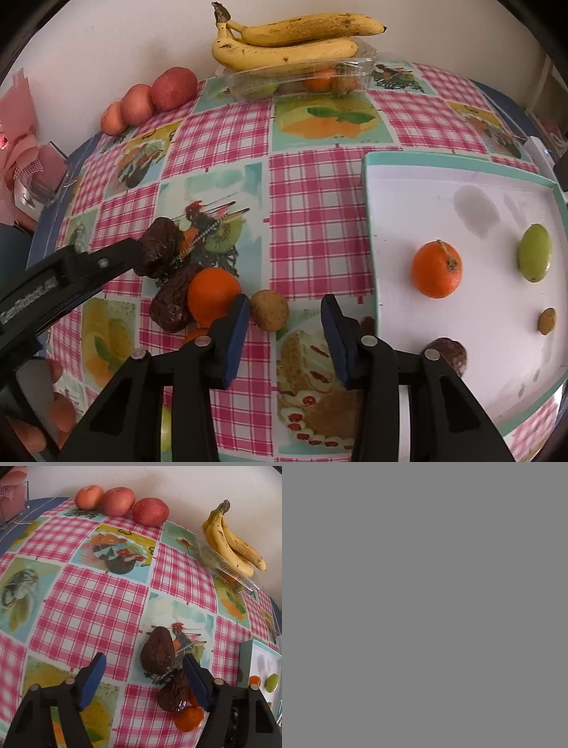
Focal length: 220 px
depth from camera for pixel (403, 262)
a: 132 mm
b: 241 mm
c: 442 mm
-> a: 132 mm
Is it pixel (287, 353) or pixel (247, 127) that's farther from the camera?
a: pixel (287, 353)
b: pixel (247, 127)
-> b: pixel (247, 127)
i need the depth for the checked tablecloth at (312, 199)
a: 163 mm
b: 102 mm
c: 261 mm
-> a: 163 mm
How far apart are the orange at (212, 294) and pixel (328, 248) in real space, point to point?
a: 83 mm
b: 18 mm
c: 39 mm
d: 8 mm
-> a: 83 mm
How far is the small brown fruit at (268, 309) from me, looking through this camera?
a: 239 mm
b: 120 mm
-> b: 120 mm
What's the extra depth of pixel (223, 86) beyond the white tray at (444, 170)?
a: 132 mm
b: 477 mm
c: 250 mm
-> a: 132 mm
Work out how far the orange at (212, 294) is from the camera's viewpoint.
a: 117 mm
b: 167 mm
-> a: 117 mm
